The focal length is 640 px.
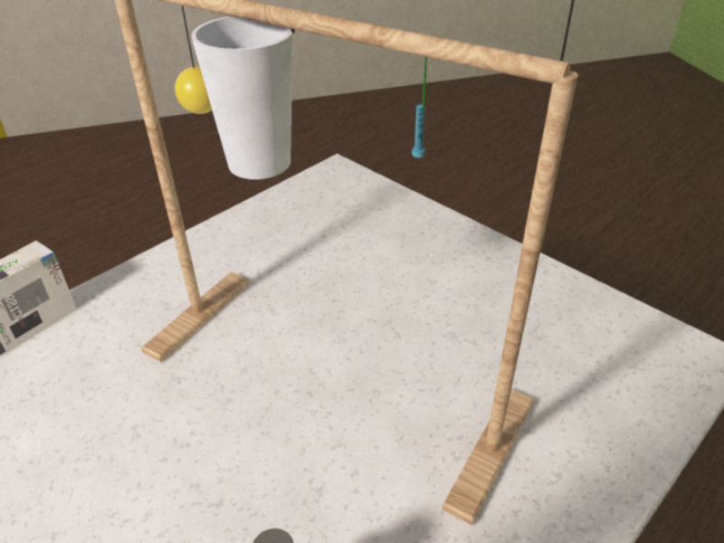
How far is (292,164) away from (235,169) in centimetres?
222.9

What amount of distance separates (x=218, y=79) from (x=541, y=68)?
228 mm

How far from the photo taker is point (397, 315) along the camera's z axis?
2.590 feet

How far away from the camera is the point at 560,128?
40.2 cm

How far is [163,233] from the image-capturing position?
2.343 m

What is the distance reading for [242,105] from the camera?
18.80 inches

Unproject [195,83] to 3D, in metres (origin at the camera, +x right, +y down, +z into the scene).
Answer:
(-0.141, -0.159, 0.543)

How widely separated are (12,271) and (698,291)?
78.80 inches

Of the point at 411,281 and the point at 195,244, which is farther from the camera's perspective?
the point at 195,244

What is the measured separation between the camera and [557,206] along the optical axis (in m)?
2.449

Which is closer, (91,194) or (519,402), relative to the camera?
(519,402)

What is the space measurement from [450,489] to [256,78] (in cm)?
40.7

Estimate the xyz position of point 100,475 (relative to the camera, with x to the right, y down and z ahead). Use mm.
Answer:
(-254, 198, 622)

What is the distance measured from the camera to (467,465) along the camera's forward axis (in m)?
0.612

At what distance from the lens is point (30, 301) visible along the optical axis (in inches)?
29.36

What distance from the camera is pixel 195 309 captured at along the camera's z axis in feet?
2.535
